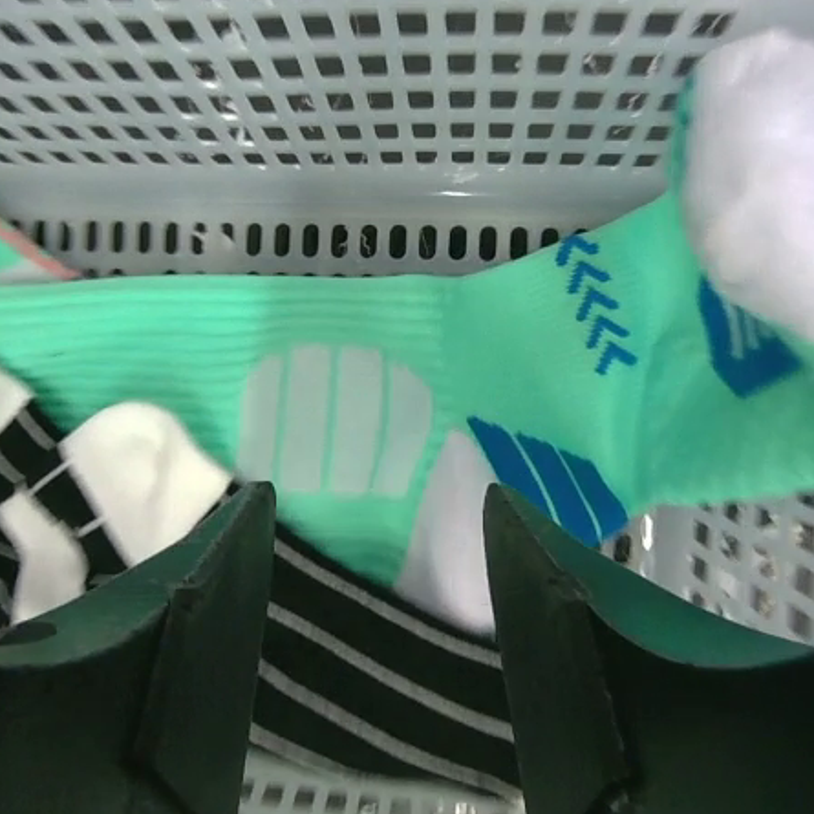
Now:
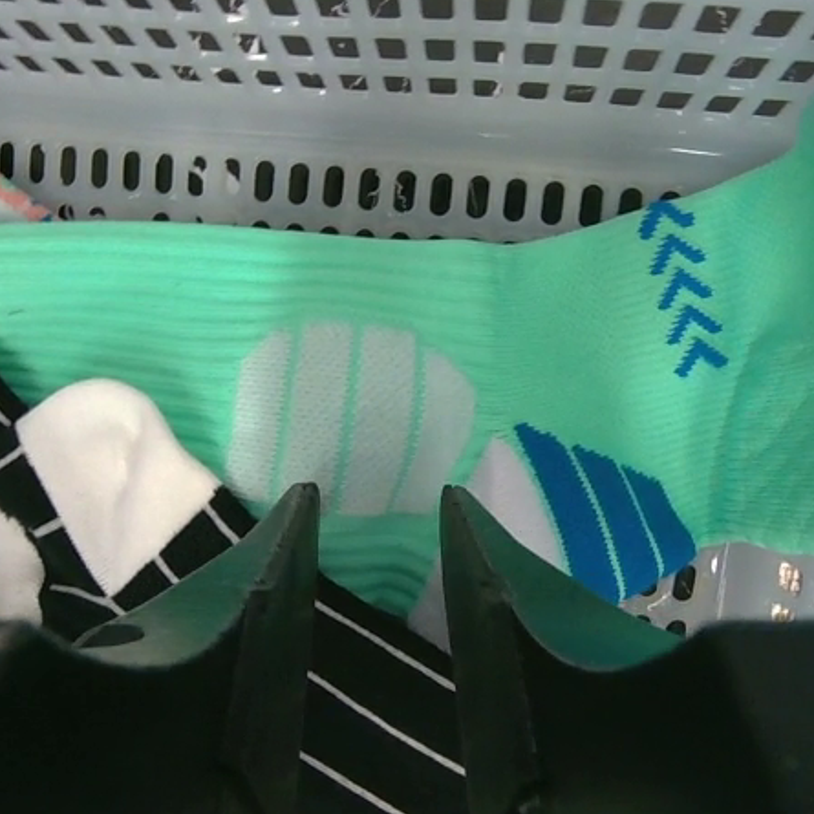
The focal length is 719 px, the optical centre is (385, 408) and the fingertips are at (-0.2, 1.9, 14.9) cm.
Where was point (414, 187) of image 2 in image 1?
[376, 237]
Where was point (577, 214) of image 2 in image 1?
[508, 251]
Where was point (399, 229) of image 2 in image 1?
[366, 271]
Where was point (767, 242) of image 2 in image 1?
[656, 262]
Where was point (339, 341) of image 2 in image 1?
[321, 360]
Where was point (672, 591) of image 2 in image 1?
[613, 555]
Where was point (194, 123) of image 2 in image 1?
[193, 196]
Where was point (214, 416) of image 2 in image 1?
[223, 425]
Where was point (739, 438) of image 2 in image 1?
[650, 419]
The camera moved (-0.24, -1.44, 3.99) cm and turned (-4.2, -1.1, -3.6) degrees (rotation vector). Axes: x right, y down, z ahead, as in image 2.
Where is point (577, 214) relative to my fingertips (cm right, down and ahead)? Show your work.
Same point in image 1: (508, 251)
Lens distortion: small
Without the rotation = (508, 251) rotated by (4.2, 1.1, 3.6) degrees = (536, 203)
Disparity in x = 536 - 577 = -41 px
Pixels from centre = 536 - 385 = 151 px
Depth = (focal length * move right - pixels from centre * move ahead) / disparity = (719 * (-0.24) - 151 * 3.99) / (-41) = (-172.56 - 602.49) / (-41) = -775.05 / (-41) = 18.9 cm
Right of the camera = (x - centre x) * depth / focal length = (577 - 385) * 18.9 / 719 = 5.0 cm
Down from the camera = (y - centre y) * depth / focal length = (214 - 408) * 18.9 / 719 = -5.1 cm
Offset = (right, down, depth) - fingertips = (5.0, -5.1, 18.9) - (-0.2, 1.9, 14.9) = (5.2, -7.0, 4.0) cm
Would the fingertips close on that exact spot? no
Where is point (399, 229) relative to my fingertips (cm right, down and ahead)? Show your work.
Same point in image 1: (366, 271)
Lens distortion: small
Without the rotation = (366, 271) rotated by (4.2, 1.1, 3.6) degrees = (390, 215)
Disparity in y = 215 - 229 = -14 px
Pixels from centre = 215 - 408 = -193 px
Depth = (focal length * move down - pixels from centre * move ahead) / disparity = (719 * (-1.44) - (-193) * 3.99) / (-14) = (-1035.36 - (-770.07)) / (-14) = -265.29 / (-14) = 18.9 cm
Right of the camera = (x - centre x) * depth / focal length = (399 - 385) * 18.9 / 719 = 0.4 cm
Down from the camera = (y - centre y) * depth / focal length = (229 - 408) * 18.9 / 719 = -4.7 cm
Offset = (right, down, depth) - fingertips = (0.4, -4.7, 18.9) - (-0.2, 1.9, 14.9) = (0.6, -6.6, 4.0) cm
Would the fingertips close on that exact spot? no
